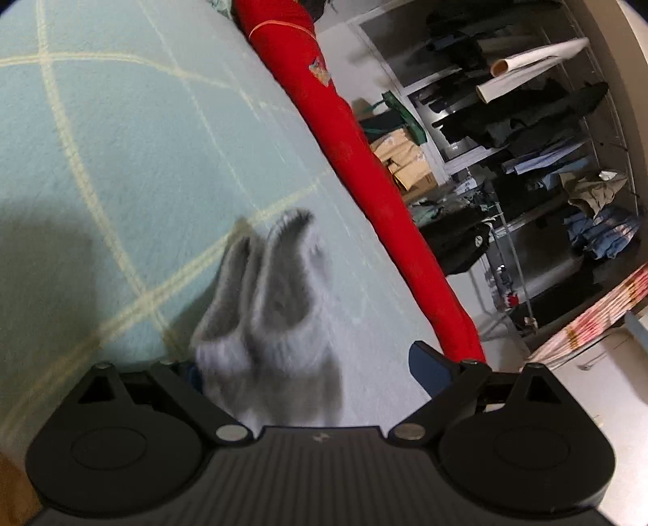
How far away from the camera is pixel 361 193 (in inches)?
30.13

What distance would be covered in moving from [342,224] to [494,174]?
2644 millimetres

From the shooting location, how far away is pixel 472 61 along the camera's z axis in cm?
167.1

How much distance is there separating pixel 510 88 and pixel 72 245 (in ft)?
7.484

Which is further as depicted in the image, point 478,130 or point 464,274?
point 464,274

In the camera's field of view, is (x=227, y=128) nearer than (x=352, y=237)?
Yes

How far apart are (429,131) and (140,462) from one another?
283.9cm

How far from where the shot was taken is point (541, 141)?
155.2 cm

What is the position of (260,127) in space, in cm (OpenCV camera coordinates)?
(-7.7, -17.5, 33.6)

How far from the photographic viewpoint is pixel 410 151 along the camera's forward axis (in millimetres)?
1844

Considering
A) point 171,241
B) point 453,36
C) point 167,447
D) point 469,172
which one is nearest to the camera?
point 167,447

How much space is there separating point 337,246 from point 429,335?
59.5 centimetres

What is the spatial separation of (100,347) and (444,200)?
2506mm

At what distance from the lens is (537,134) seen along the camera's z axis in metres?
1.540

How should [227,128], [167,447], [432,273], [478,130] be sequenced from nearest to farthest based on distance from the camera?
[167,447], [227,128], [432,273], [478,130]

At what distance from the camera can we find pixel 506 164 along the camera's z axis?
208.0cm

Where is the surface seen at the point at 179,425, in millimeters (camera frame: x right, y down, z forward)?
(-34, 37, 59)

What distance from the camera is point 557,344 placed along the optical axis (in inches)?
70.87

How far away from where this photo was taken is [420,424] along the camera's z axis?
6.3cm

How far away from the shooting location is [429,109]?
7.468 feet

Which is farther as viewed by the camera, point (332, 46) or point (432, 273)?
point (332, 46)

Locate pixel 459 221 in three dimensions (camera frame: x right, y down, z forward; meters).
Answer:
(0.947, -0.334, 1.918)

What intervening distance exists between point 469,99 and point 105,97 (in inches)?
107.48
